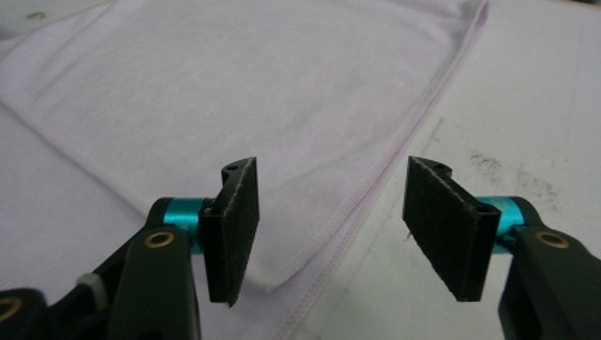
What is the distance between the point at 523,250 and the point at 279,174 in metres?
0.135

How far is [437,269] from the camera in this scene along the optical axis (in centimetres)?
8.4

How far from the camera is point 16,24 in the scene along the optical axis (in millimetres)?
314

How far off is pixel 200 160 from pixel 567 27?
0.363 meters

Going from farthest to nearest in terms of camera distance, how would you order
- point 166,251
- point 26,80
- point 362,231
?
1. point 26,80
2. point 362,231
3. point 166,251

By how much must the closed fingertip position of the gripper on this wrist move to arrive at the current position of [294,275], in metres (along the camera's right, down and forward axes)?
(-0.012, 0.044, 0.033)

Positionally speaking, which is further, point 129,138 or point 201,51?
point 201,51

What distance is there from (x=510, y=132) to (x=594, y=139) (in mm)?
52

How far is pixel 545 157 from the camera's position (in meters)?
0.191

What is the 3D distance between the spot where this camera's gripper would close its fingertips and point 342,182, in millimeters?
70

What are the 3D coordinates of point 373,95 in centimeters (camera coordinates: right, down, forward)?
(5.5, -5.6, 23.2)

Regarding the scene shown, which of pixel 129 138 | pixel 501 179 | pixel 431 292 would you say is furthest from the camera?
pixel 129 138

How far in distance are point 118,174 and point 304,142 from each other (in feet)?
0.377

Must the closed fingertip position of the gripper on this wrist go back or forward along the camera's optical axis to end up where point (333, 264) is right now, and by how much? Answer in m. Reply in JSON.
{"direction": "forward", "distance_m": 0.037}

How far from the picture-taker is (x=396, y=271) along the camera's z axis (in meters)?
0.147

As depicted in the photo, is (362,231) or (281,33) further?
(281,33)

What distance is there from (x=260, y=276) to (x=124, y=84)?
0.195m

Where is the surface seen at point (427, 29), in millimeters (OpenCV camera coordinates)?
(124, -137, 299)

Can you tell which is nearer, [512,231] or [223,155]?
[512,231]

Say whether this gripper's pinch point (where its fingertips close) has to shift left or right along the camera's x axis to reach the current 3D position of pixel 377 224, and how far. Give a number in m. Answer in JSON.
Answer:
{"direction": "right", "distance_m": 0.032}

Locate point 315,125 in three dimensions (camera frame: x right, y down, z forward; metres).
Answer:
(0.010, -0.030, 0.211)

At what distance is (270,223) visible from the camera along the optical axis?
0.164 m

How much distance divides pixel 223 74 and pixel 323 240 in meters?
0.163

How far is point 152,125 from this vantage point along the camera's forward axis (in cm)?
21.2

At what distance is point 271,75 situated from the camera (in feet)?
0.813

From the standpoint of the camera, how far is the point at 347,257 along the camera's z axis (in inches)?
5.96

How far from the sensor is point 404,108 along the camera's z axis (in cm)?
22.3
